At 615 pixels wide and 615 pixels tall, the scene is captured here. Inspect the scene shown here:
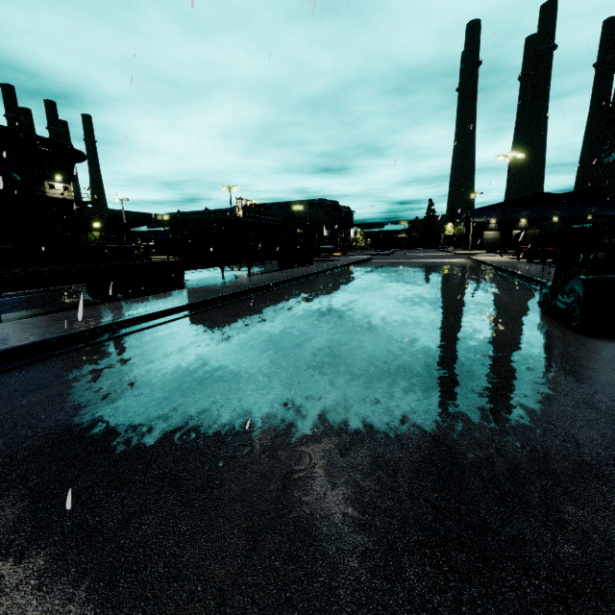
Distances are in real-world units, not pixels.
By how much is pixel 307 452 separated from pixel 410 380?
7.01 ft

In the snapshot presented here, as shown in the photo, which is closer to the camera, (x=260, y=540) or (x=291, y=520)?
(x=260, y=540)

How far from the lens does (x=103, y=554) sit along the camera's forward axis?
6.52 ft

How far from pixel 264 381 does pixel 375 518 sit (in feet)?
8.55

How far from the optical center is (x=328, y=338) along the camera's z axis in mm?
6500

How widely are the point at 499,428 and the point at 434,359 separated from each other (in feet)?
6.50

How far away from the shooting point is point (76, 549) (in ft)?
6.66

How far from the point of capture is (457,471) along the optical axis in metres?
2.63

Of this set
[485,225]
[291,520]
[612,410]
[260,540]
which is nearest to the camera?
[260,540]

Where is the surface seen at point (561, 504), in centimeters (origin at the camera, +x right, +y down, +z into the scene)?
(189, 146, 228)

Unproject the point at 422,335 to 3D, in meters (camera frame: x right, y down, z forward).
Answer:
(2.44, 0.60, 6.53)

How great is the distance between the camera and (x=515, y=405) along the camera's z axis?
144 inches

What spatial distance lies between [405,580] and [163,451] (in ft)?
7.62

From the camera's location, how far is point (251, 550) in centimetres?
199

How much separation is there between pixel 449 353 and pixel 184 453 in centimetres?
451

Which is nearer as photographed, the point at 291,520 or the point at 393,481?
the point at 291,520

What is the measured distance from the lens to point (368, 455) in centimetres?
287

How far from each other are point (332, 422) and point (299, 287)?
1151 centimetres

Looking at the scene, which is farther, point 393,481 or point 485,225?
point 485,225

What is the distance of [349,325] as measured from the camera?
7.55 meters

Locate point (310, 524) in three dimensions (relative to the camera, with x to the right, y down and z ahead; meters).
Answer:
(0.02, 1.53, 2.17)

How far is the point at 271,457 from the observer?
286 centimetres

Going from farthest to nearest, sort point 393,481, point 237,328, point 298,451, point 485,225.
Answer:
point 485,225, point 237,328, point 298,451, point 393,481
